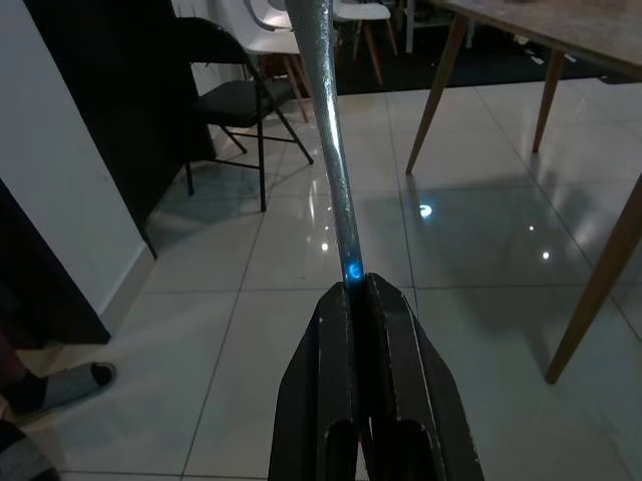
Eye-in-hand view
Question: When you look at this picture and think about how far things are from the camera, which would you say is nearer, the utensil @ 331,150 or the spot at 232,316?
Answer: utensil @ 331,150

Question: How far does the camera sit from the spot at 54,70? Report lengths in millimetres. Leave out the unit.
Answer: 915

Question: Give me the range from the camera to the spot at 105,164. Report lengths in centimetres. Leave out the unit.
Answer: 109.2

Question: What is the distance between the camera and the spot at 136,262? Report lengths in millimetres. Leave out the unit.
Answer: 1206

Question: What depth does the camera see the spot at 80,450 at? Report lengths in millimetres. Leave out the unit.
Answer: 865

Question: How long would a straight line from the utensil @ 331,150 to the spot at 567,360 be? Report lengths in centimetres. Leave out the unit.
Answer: 95.4

